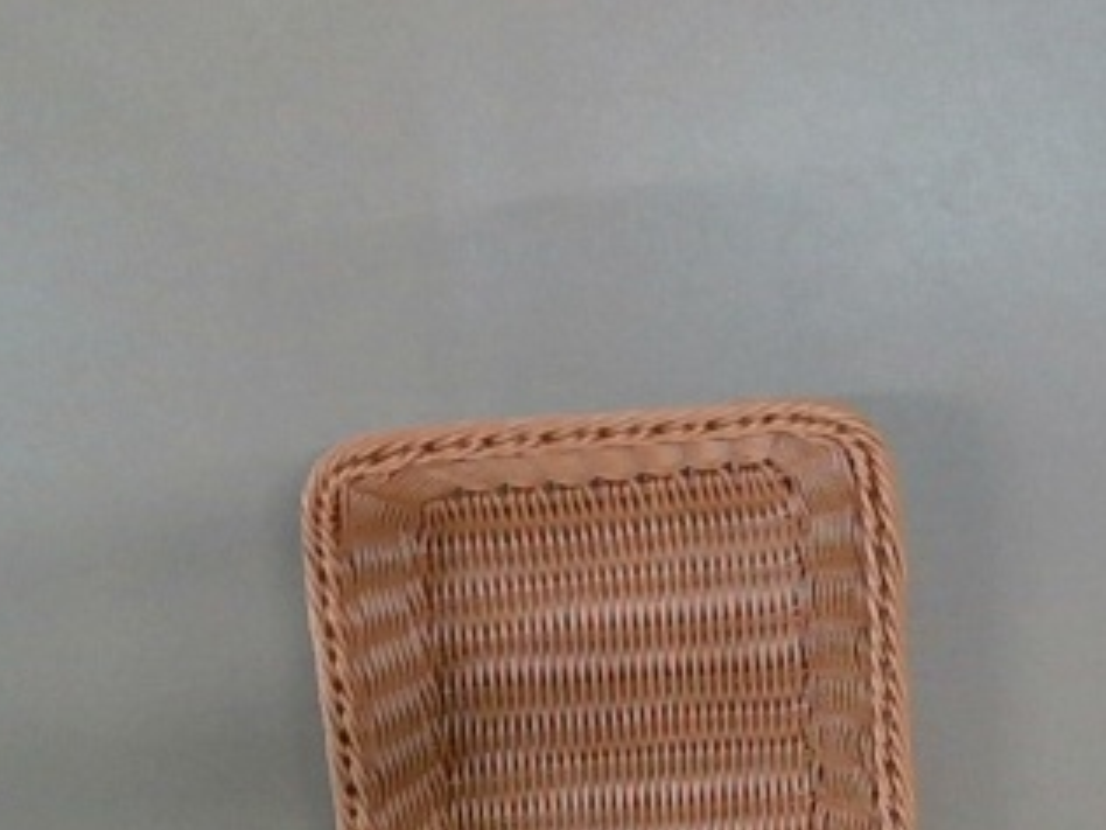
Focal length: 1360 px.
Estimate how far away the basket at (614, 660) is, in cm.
57.5
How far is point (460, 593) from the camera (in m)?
0.62
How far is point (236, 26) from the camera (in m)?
0.58
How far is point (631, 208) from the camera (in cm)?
59.1
